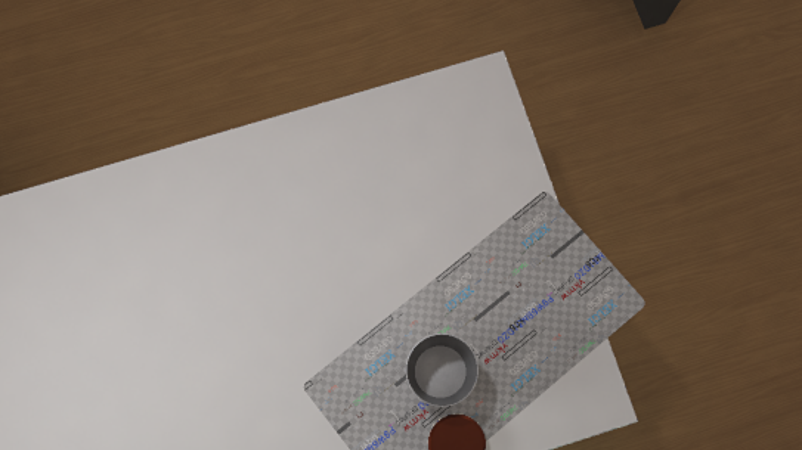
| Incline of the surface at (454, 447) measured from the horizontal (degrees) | 0 |
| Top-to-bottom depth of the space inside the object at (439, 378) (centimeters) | 13 |
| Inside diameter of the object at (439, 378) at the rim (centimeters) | 9 |
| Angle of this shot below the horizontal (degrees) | 75 |
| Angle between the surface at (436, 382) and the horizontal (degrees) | 0 |
